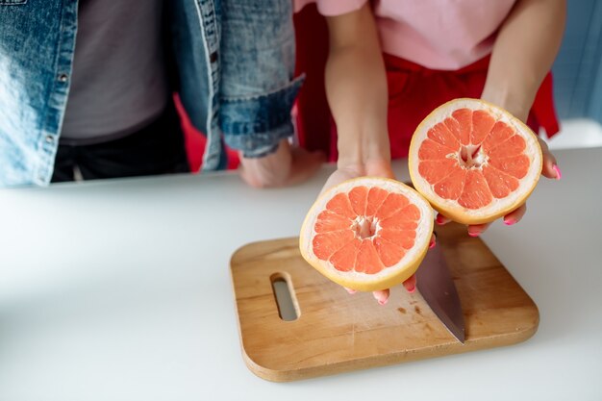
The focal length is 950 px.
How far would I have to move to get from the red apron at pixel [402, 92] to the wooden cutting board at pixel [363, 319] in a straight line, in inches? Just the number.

13.9

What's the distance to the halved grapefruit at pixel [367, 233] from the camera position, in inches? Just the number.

35.8

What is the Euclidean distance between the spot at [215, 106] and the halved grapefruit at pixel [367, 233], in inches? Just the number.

10.8

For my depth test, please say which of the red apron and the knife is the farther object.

red apron

